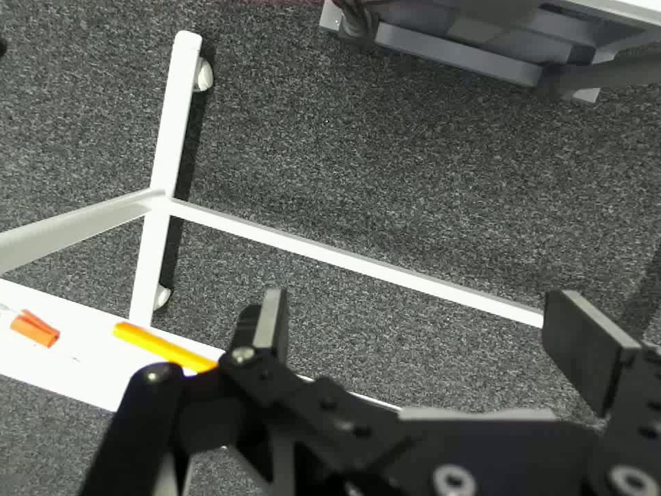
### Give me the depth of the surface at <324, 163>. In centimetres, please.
roughly 117.1 centimetres

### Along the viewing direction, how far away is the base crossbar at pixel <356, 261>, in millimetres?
roughly 1070 millimetres

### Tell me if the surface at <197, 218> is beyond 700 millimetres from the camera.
yes

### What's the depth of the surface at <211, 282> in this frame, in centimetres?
roughly 129.5 centimetres

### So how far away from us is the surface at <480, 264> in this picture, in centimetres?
roughly 119.7 centimetres

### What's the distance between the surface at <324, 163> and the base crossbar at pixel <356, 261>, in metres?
roughly 0.271 metres

